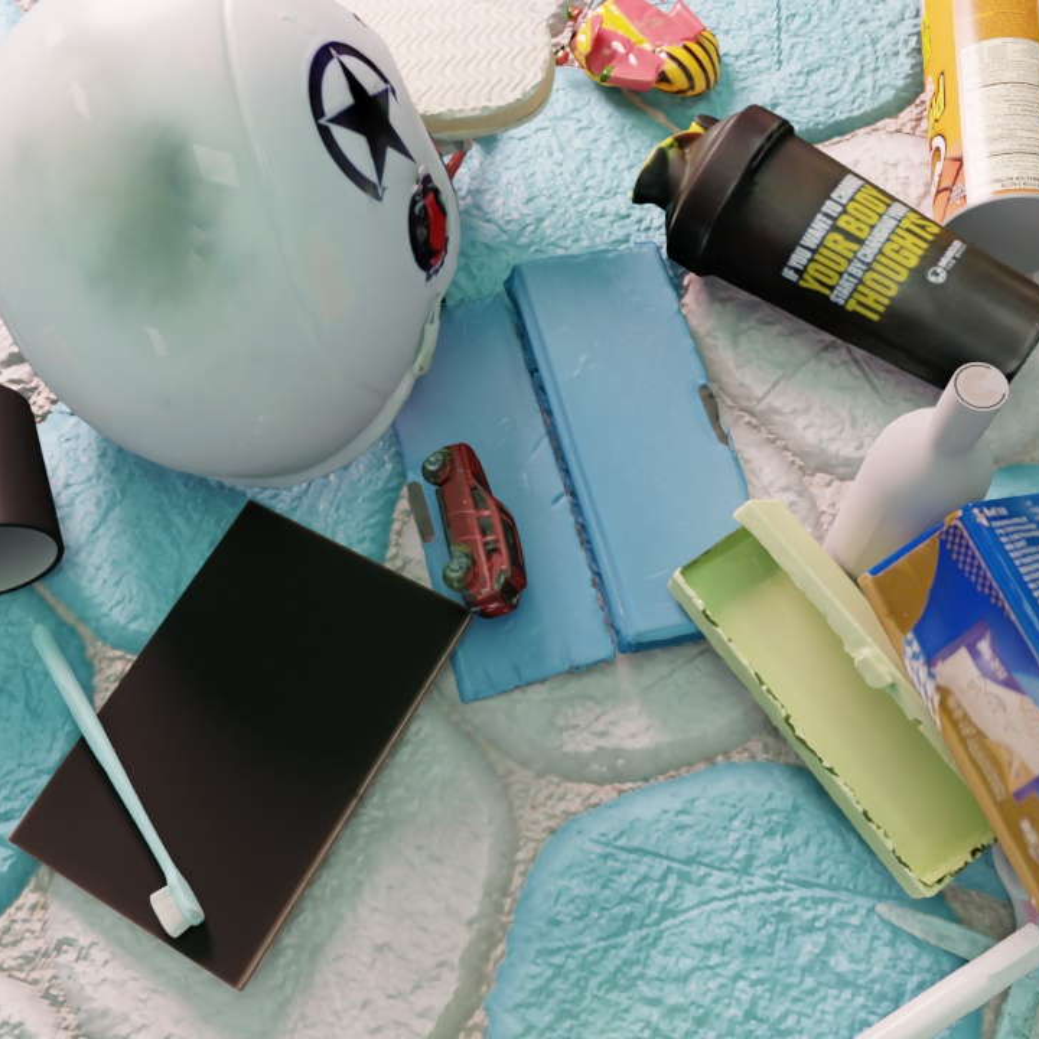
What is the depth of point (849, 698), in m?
0.57
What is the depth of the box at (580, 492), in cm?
69.7
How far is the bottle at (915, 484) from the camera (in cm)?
59.5
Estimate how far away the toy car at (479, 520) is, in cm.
66.0
